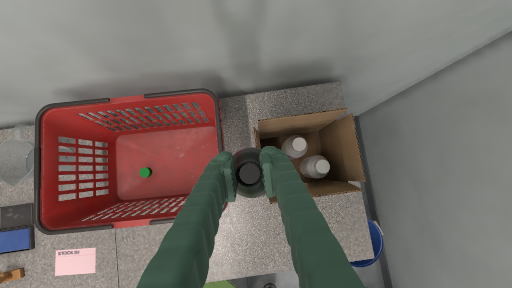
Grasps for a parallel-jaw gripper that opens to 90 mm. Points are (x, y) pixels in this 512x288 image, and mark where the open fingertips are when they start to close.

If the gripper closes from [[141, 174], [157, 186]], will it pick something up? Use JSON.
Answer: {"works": false, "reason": "slips"}

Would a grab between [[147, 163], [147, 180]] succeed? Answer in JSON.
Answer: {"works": true}

